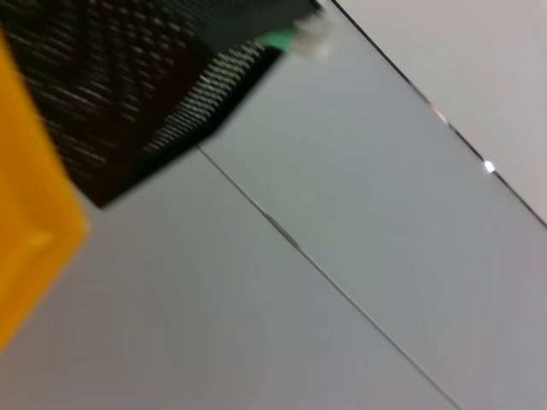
How far away does the pen holder at <110, 85> sit from the point where this was shot? Answer: Around 14.1 cm.
Estimate the distance between the camera and the trash can at <26, 213>. Answer: Around 10.3 cm.
The surface at <485, 354> closer than 100 cm to the lens? Yes or no? Answer: Yes.
Depth check: is the surface at <78, 277> in front of the surface at <524, 371> from the camera's point of view? Yes or no? Answer: Yes.
So how far away from us is the surface at <6, 65> in this picture? Answer: Around 9.4 cm.
Please report the distance between the lens and the surface at <493, 387>. Answer: Around 54.8 cm.
So is the surface at <521, 335> further from the camera than 28 cm, would you say? Yes or no? Answer: Yes.
